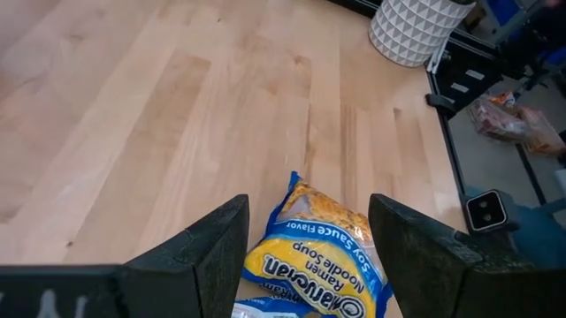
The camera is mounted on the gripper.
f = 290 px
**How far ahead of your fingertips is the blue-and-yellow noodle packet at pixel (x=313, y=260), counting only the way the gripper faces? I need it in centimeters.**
approximately 9.4 centimeters

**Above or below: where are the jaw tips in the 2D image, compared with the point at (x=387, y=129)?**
below

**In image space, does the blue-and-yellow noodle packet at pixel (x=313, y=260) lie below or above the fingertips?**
below

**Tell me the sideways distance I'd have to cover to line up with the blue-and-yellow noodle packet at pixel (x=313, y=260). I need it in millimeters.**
right by 12 millimeters

